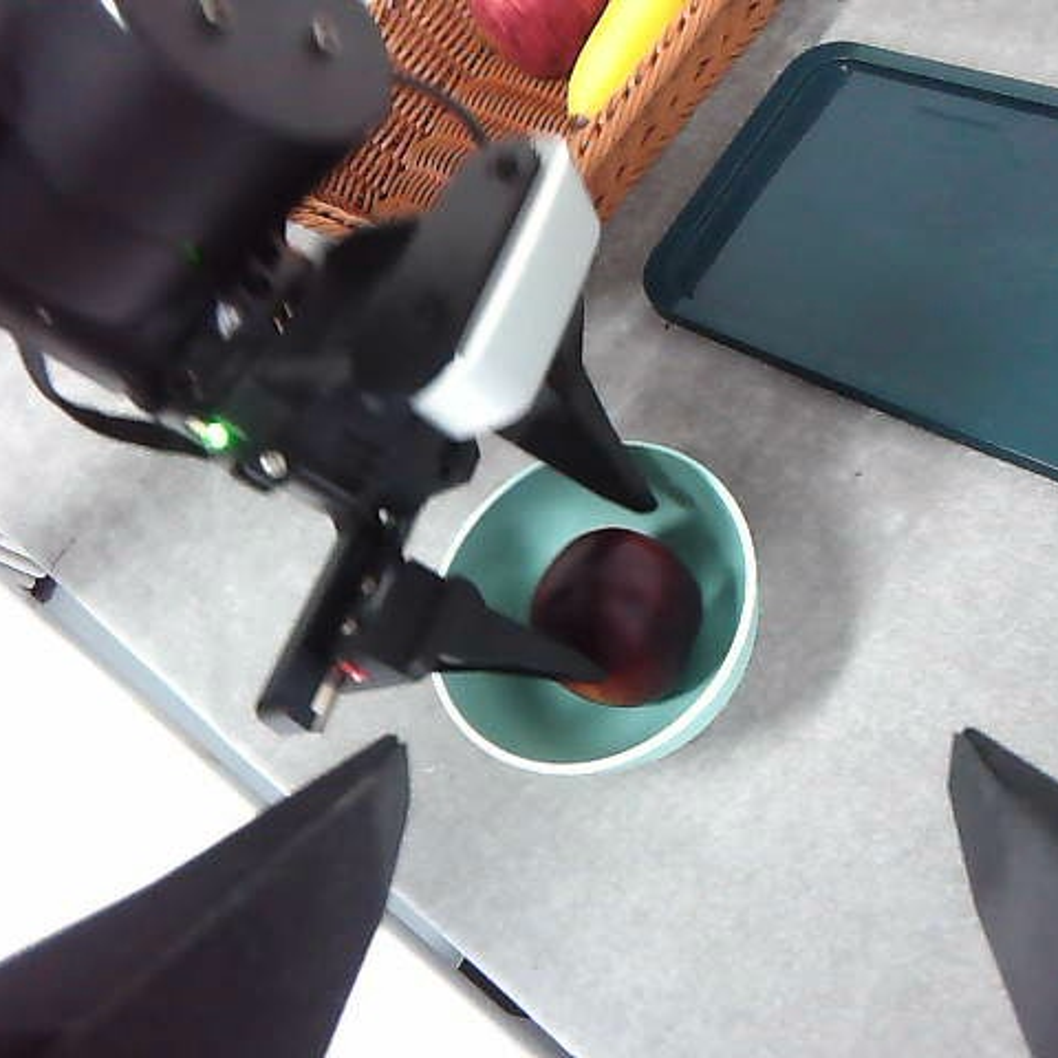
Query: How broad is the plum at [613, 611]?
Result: It measures about 5.9 centimetres.
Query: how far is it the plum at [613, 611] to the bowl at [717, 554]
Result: roughly 5.6 centimetres
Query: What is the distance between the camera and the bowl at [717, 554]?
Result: About 36.4 centimetres from the camera.
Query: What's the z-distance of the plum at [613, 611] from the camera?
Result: Maybe 32.4 centimetres.
